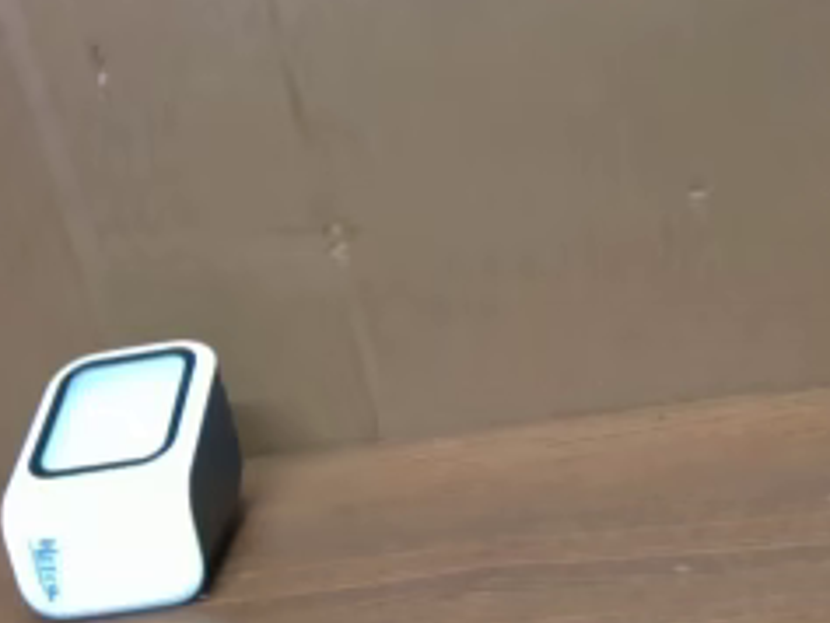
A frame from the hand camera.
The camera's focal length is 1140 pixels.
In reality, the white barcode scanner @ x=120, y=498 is 11.0 cm wide.
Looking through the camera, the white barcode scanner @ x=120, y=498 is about 50.5 cm away.
